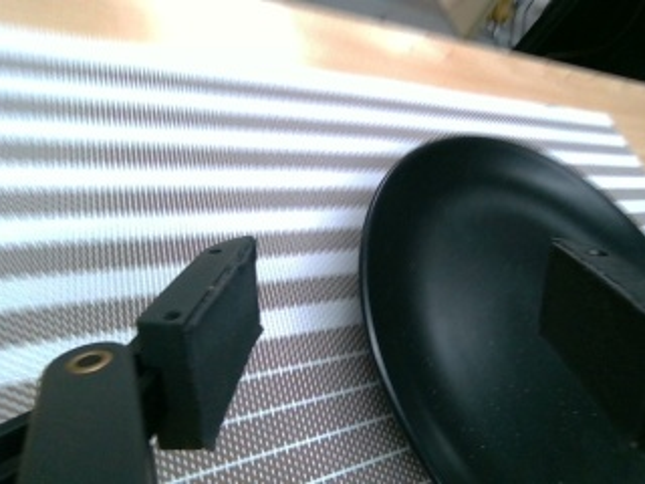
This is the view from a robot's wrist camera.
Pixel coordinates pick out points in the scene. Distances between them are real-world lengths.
What is the distance between pixel x=470, y=319 and pixel x=325, y=343, measured point to point? Roughly is fine.
=> 7 centimetres
Depth estimate for pixel x=121, y=89, please. Roughly is fine.
=> 19 centimetres
From the camera, how far is pixel x=162, y=305? Roughly is fine.
=> 7 centimetres
Could you estimate how far pixel x=75, y=374 is from the camera? Roughly is fine.
=> 6 centimetres
Need depth of pixel x=71, y=228 from the camera. Roughly is fine.
=> 16 centimetres
